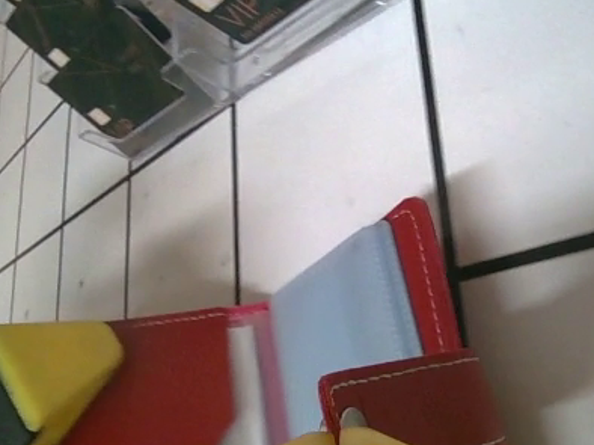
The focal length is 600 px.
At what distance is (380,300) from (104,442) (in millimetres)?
97

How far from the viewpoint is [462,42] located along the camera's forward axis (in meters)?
0.169

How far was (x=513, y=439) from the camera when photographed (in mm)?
136

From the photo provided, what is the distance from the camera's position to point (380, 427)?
102 millimetres

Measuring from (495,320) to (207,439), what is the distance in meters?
0.096

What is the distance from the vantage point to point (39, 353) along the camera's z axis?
0.571 ft

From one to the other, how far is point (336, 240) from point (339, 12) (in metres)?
0.082

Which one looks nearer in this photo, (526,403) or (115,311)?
(526,403)

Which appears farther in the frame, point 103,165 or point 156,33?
point 103,165

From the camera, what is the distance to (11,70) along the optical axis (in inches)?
23.13

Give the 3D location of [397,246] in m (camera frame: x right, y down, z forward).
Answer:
(0.025, 0.006, 0.150)

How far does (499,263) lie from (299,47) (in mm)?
121

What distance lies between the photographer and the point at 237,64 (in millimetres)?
258

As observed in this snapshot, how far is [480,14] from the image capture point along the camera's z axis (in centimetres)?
16.6

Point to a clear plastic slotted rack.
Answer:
[296,38]

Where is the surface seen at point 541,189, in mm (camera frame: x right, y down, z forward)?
(59, -8, 142)

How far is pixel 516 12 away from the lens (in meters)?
0.157

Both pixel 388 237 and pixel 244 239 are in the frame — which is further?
pixel 244 239
